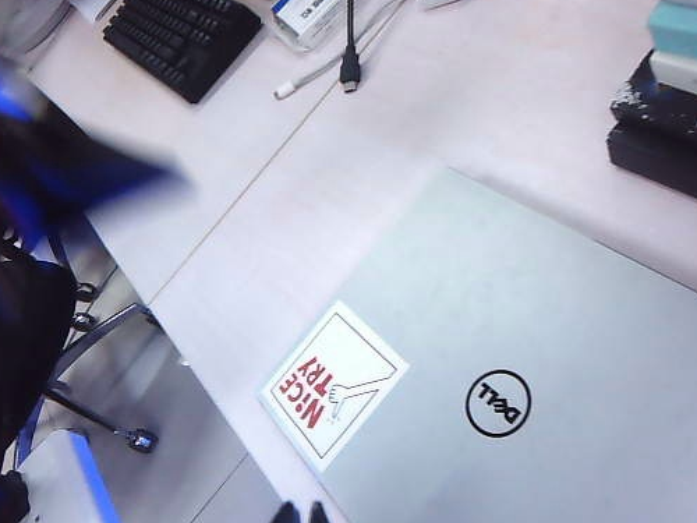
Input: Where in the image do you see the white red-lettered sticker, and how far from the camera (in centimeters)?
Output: column 331, row 384, 45 centimetres
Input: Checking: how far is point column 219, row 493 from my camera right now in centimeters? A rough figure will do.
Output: 147 centimetres
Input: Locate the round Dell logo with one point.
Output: column 496, row 403
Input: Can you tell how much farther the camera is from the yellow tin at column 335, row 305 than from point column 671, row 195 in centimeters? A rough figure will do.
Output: Can't see any yellow tin
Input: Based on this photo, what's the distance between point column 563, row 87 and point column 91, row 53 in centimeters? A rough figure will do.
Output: 89 centimetres
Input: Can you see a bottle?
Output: No
